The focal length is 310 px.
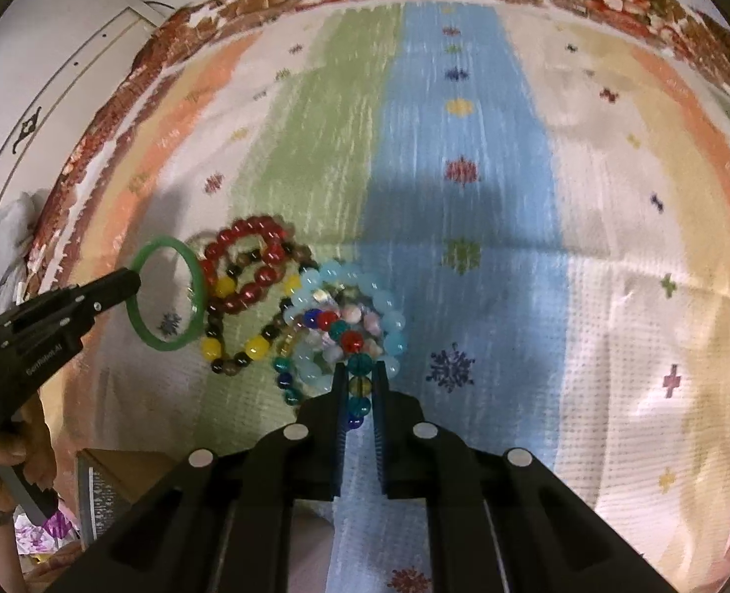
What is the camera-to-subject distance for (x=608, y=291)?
0.420ft

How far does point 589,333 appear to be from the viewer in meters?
0.126

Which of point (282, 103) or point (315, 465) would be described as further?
point (282, 103)

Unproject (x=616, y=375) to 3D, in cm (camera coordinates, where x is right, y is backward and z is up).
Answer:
(13.1, -11.5, -4.1)

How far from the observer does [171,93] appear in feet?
1.130

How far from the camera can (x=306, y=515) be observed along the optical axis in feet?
0.433

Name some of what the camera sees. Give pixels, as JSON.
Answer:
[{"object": "multicolour strand", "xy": [360, 383]}]

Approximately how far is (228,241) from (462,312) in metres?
0.158

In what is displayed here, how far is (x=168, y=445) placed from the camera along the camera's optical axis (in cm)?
16.0

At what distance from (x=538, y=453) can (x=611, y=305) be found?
0.285 ft

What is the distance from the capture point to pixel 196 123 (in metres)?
0.269

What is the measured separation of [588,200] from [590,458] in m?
0.146

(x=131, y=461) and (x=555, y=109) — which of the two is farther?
(x=555, y=109)

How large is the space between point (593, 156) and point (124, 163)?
533 mm

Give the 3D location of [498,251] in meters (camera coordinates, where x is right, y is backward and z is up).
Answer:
(0.070, -0.150, 0.024)

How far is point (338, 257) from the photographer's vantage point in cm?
17.2

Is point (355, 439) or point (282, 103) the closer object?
point (355, 439)

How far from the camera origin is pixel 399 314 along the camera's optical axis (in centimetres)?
15.2
